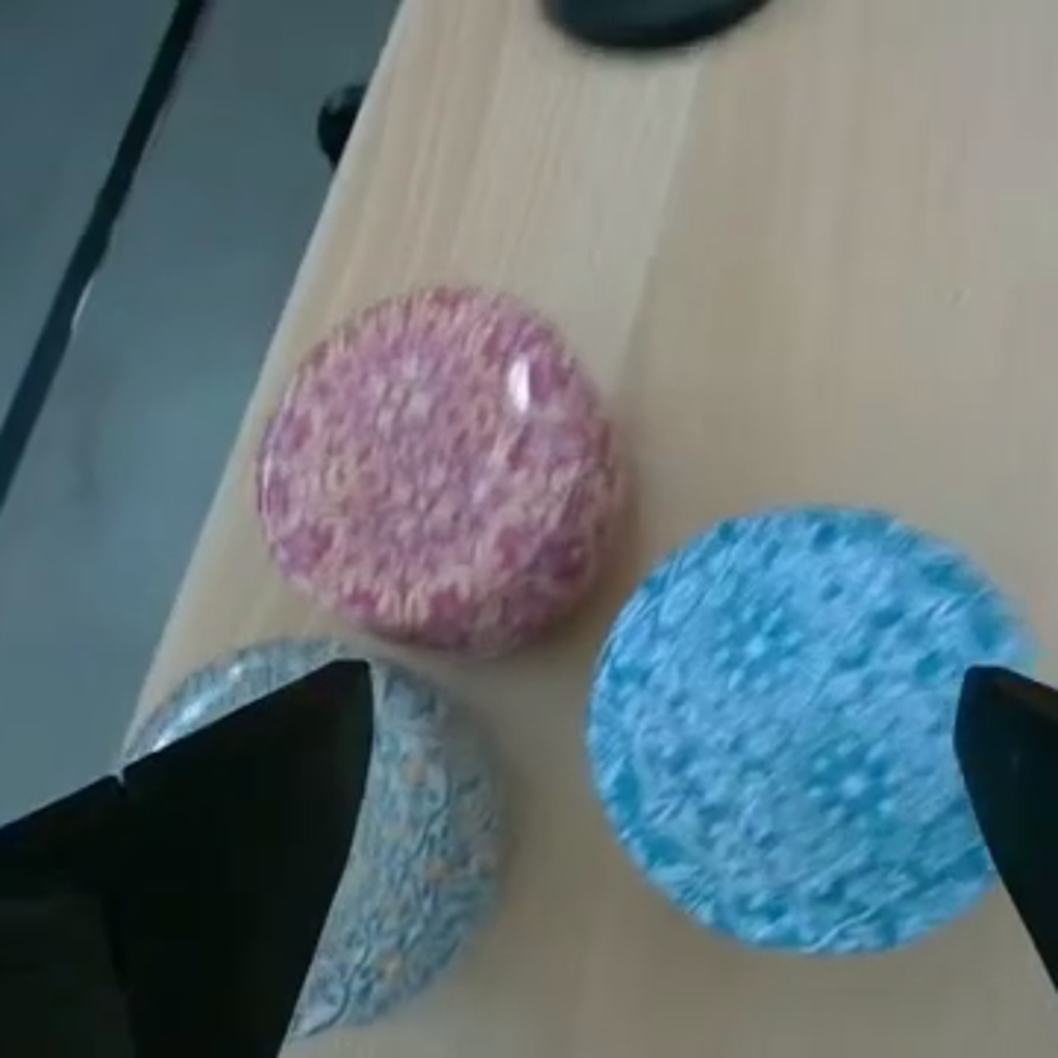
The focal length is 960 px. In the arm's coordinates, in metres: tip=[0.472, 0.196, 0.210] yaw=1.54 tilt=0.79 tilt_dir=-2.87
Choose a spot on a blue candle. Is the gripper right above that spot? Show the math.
Blue candle: at (803, 721)
Spot straight below the gripper: (700, 746)
Offset right in the image ≈ 0.014 m
Offset up in the image ≈ 0.002 m
Image right, in the arm's axes = (cos(yaw), sin(yaw)) = (cos(1.54), sin(1.54)) = (0.031, 1.000)
Image up, in the arm's axes = (-sin(yaw), cos(yaw)) = (-1.000, 0.031)
Move = offset right × image right + offset up × image up = 0.014 × (0.031, 1.000) + 0.002 × (-1.000, 0.031) = (-0.002, 0.014) m
Target = tip + move = (0.472, 0.196) + (-0.002, 0.014) = (0.470, 0.210) m
Length of the move = √((-0.002)² + 0.014²) = 0.014 m
Lined up (within 0.02 m)? 0.014 < 0.02, so yes
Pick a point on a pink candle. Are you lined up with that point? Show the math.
Pink candle: at (433, 465)
Spot straight below the gripper: (700, 746)
Offset right in the image ≈ -0.041 m
Offset up in the image ≈ 0.048 m
Image right, in the arm's axes = (cos(yaw), sin(yaw)) = (cos(1.54), sin(1.54)) = (0.031, 1.000)
Image up, in the arm's axes = (-sin(yaw), cos(yaw)) = (-1.000, 0.031)
Move = offset right × image right + offset up × image up = -0.041 × (0.031, 1.000) + 0.048 × (-1.000, 0.031) = (-0.049, -0.040) m
Target = tip + move = (0.472, 0.196) + (-0.049, -0.040) = (0.423, 0.156) m
Length of the move = √((-0.049)² + (-0.040)²) = 0.063 m
Lined up (within 0.02 m)? 0.063 ≥ 0.02, so no
